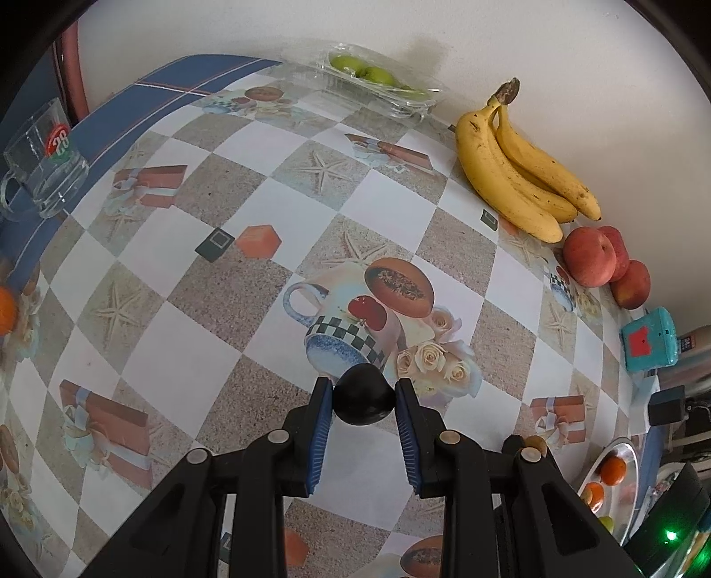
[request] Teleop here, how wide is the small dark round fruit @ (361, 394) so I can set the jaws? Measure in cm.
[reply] roughly 2.7 cm
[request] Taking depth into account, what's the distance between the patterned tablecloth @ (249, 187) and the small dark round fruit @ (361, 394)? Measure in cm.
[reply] roughly 17.4 cm
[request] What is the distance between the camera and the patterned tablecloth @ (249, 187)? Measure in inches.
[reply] roughly 7.3 in
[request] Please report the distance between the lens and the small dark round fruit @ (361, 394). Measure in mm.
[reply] roughly 113 mm
